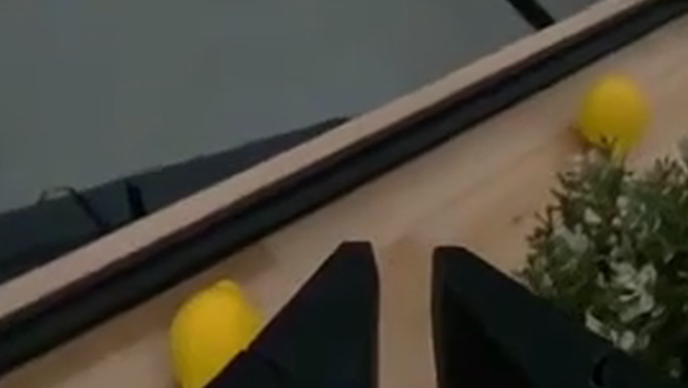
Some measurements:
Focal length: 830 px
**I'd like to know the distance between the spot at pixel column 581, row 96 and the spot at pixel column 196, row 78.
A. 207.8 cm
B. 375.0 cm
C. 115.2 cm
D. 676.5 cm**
C. 115.2 cm

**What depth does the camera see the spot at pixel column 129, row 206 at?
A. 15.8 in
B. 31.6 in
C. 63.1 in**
B. 31.6 in

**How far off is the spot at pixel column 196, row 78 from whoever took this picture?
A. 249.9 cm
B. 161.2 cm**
B. 161.2 cm

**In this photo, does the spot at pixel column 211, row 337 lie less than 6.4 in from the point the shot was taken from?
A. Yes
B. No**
B. No

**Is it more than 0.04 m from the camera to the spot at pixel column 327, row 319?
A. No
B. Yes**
B. Yes

